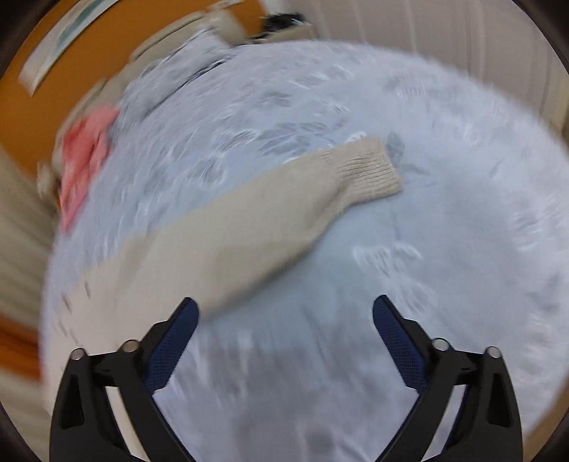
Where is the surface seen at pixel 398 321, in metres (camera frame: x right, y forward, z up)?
(0.050, 0.085, -0.036)

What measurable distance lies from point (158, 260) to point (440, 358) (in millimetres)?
312

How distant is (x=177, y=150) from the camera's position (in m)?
0.424

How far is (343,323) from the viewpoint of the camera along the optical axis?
15.7 centimetres

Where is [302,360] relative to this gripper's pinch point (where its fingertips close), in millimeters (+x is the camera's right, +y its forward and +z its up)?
(11, 24, -58)

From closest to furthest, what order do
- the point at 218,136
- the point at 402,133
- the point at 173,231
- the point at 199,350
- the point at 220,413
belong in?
the point at 220,413, the point at 199,350, the point at 402,133, the point at 173,231, the point at 218,136

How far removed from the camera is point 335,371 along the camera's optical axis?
14.1 cm

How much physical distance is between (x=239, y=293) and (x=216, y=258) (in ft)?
0.170

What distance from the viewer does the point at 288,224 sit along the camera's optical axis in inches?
8.47

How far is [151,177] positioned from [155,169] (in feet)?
0.076

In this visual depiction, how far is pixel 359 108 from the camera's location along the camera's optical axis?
0.276m

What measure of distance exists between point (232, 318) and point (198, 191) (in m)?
0.201

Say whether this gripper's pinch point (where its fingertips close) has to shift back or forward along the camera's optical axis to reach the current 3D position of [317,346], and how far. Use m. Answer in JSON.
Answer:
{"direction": "forward", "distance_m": 0.026}

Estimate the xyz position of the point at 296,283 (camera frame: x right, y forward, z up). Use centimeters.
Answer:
(0.9, 18.7, -3.7)

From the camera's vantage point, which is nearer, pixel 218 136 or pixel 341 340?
pixel 341 340

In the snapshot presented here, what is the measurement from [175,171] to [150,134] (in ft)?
1.514

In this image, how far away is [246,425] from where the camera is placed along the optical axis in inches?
5.36

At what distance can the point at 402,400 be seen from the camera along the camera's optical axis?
111mm

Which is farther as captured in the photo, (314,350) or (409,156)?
(409,156)

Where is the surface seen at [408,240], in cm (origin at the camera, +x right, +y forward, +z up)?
(10.5, 16.8, 0.0)

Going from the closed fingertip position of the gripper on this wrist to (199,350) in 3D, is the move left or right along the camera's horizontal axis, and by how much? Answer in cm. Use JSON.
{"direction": "left", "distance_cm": 8.6}

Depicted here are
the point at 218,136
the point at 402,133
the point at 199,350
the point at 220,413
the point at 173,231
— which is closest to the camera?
the point at 220,413

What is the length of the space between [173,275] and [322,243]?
0.180 meters

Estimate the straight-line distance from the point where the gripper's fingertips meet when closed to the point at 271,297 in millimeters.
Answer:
62

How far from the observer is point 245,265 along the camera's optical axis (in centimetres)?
21.2

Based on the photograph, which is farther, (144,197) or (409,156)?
(144,197)

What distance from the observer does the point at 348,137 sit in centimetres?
25.1
